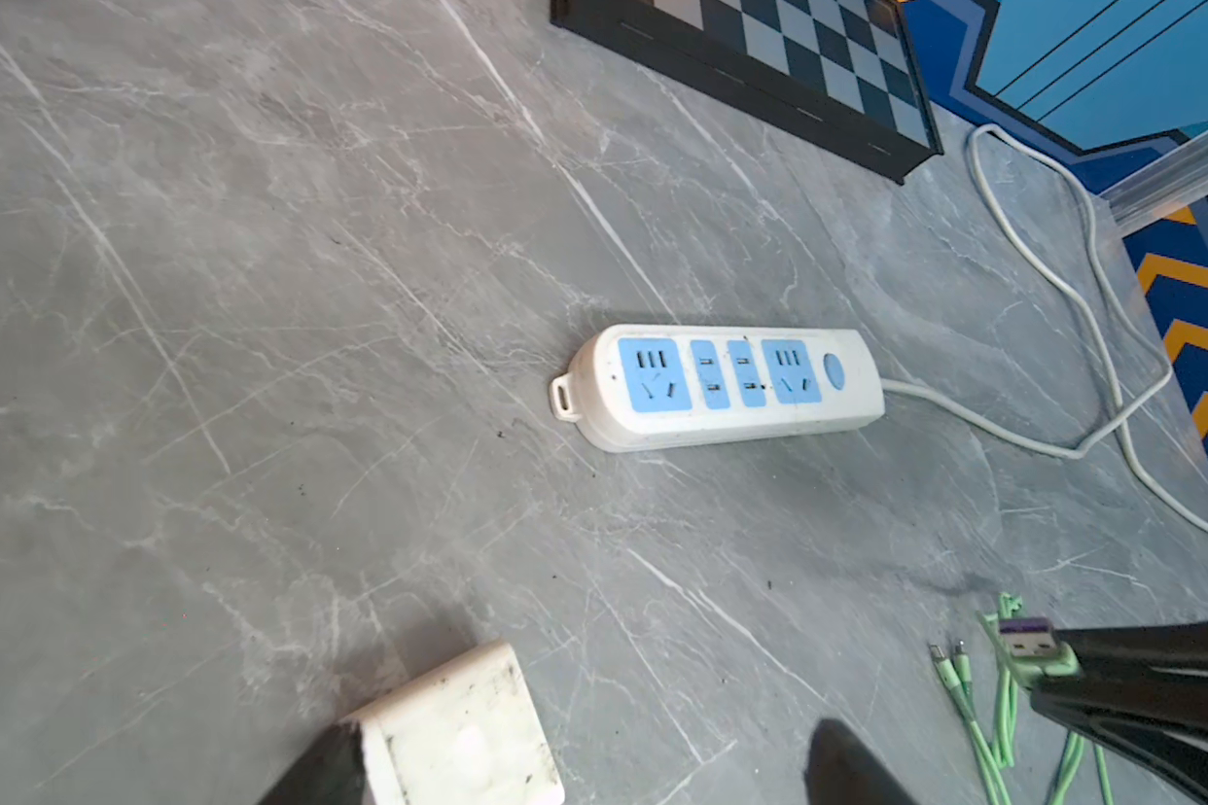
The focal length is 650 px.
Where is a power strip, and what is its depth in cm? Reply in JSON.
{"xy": [657, 384], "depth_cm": 29.8}
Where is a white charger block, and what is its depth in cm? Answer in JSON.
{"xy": [456, 752], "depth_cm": 20.6}
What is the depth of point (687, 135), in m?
0.419
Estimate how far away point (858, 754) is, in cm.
8.6
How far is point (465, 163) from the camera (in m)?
0.326
